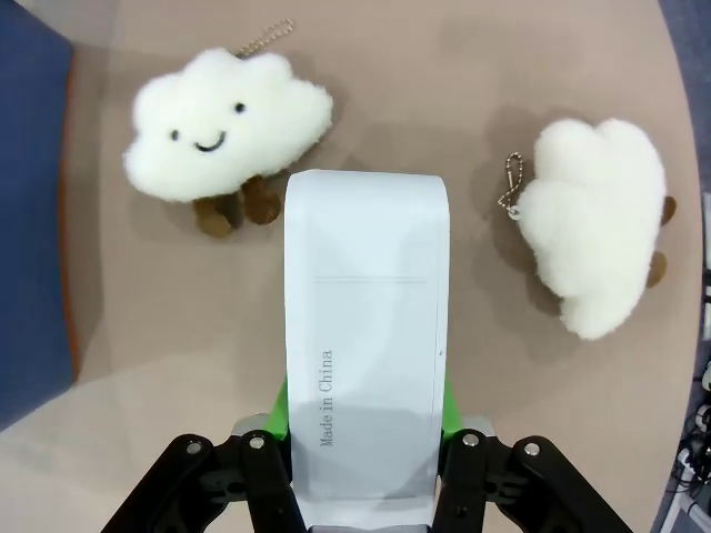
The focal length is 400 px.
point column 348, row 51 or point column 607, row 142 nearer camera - Point column 607, row 142.
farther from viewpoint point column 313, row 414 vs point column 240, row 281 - Point column 240, row 281.
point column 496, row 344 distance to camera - 7.6 in.
